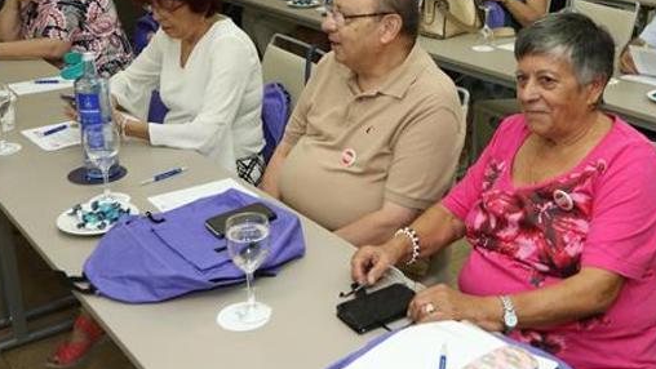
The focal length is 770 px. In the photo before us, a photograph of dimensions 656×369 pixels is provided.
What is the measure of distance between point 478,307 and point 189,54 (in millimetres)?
1523

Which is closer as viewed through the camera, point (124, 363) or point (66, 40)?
point (124, 363)

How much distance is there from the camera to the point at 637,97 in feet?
9.34

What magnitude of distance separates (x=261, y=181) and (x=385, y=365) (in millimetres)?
1408

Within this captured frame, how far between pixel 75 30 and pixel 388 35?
1.88 meters

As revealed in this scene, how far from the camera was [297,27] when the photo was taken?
5233 millimetres

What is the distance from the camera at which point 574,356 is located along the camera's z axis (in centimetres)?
163

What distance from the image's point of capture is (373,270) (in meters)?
1.61

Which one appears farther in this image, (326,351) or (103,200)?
(103,200)

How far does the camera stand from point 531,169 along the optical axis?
172 cm

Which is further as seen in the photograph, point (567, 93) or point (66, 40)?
point (66, 40)

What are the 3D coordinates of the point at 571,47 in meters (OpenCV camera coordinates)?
(0.52, -0.29, 1.60)

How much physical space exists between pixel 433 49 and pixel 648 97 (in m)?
1.11

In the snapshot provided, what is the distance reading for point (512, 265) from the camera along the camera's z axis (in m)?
1.71

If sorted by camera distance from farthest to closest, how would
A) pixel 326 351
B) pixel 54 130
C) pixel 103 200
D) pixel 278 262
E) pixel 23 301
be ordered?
1. pixel 23 301
2. pixel 54 130
3. pixel 103 200
4. pixel 278 262
5. pixel 326 351

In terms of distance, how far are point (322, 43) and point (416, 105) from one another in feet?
9.47

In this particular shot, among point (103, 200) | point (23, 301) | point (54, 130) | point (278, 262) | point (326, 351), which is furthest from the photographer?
point (23, 301)

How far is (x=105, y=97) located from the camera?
2.26 m

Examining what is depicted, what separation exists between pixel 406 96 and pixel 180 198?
0.65 metres

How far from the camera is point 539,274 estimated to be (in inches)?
65.5

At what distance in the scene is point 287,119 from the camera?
2753 millimetres

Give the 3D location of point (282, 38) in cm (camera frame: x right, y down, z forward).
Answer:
(-18, -59, 312)

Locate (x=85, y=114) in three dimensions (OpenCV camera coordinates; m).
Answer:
(-0.65, -0.19, 2.15)
